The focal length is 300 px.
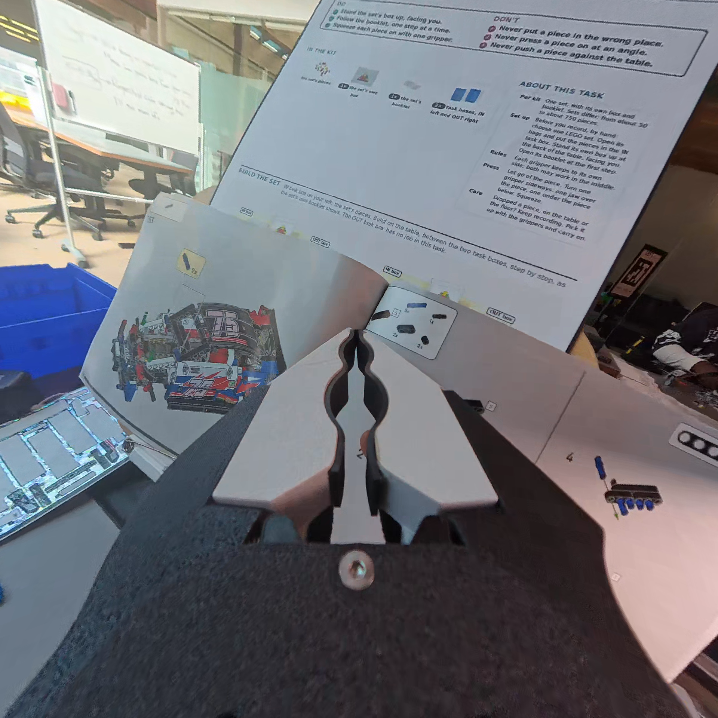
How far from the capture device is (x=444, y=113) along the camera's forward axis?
0.206m

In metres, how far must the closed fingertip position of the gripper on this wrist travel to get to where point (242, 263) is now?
0.124

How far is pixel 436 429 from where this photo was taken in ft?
0.265

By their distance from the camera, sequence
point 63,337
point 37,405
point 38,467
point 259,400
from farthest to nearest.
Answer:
1. point 63,337
2. point 37,405
3. point 38,467
4. point 259,400

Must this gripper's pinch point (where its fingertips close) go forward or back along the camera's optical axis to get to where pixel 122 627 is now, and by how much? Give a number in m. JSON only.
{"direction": "back", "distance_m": 0.108}

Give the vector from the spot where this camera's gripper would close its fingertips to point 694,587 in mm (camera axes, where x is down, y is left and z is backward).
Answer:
(141, -185, -14)

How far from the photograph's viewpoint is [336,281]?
0.593 ft

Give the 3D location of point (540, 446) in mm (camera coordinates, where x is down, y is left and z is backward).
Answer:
(47, -97, -161)

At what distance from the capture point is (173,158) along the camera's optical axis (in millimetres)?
2926

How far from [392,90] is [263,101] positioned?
109 millimetres

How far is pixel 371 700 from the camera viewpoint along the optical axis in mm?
38

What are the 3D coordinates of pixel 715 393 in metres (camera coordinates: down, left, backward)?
(0.167, -1.724, -1.458)

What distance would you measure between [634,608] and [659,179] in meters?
0.240

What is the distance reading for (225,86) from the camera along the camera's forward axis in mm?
4192

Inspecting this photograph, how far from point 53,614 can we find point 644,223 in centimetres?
381.0

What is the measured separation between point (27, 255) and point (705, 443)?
132.73 inches

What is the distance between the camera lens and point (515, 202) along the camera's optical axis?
183mm

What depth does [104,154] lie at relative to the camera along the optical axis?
2.295 m

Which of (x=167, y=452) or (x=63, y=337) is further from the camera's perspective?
(x=63, y=337)

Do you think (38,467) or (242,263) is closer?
(242,263)

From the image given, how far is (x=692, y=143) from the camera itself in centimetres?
237.8

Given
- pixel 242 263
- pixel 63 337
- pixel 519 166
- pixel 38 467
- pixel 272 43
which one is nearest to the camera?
pixel 519 166

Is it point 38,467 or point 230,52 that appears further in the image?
point 230,52

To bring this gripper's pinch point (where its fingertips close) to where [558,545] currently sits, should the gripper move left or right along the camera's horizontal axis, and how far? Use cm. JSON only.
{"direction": "right", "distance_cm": 3.8}

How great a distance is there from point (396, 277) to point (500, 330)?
0.246ft

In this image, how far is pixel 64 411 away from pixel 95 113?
2.736 m

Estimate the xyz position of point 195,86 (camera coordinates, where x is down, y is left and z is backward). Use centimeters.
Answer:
(-210.3, 126.2, -232.9)
